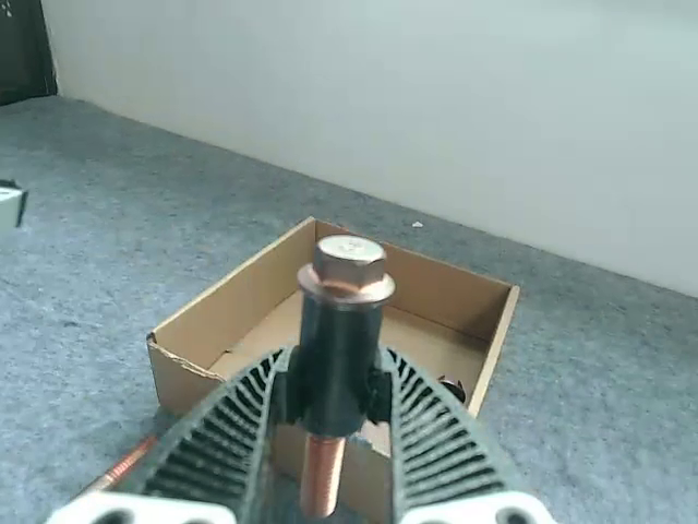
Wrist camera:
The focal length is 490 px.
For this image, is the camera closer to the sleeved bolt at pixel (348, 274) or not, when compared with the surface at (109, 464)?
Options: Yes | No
Yes

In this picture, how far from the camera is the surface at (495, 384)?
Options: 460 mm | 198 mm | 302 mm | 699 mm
302 mm

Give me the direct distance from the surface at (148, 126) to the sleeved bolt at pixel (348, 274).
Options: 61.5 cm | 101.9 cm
61.5 cm

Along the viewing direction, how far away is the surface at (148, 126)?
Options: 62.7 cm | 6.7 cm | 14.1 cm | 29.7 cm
62.7 cm

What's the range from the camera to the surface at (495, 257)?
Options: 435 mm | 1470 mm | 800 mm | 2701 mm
435 mm

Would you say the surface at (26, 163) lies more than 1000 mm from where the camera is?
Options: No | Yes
No

